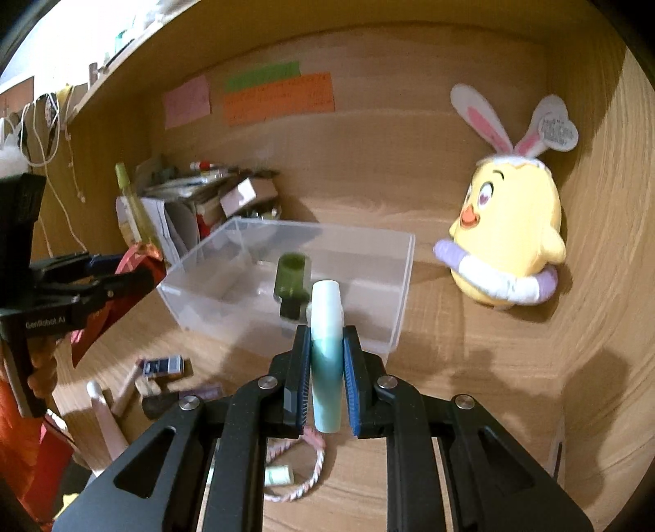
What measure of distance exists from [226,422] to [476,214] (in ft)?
0.90

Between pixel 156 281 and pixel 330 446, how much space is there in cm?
18.9

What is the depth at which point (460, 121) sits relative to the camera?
10.25 inches

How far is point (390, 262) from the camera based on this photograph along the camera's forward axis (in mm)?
303

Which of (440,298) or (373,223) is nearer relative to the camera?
(440,298)

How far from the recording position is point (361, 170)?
36.0 cm

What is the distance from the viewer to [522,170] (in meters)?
0.18

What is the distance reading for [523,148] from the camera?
0.626 ft

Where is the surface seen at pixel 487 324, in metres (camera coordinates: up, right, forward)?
(-0.061, 0.190, 0.243)

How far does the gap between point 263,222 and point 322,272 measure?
10.7 centimetres

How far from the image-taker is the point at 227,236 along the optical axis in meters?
0.34

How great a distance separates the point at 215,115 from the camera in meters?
0.37

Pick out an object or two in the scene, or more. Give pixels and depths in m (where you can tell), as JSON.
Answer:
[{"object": "pale teal tube", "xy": [325, 355], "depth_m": 0.103}, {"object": "dark green bottle", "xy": [291, 281], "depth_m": 0.264}, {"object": "clear plastic bin", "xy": [403, 287]}, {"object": "braided cord", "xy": [294, 475]}, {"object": "blue packet", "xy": [161, 364], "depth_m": 0.225}]

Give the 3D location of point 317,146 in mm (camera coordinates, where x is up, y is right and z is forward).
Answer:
(196, -9, 360)

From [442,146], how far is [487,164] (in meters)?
0.10

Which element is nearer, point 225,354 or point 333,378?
point 333,378

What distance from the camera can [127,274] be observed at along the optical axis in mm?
143

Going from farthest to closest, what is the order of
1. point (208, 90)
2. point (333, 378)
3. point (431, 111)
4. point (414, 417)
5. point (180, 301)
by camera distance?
point (208, 90) → point (431, 111) → point (180, 301) → point (333, 378) → point (414, 417)
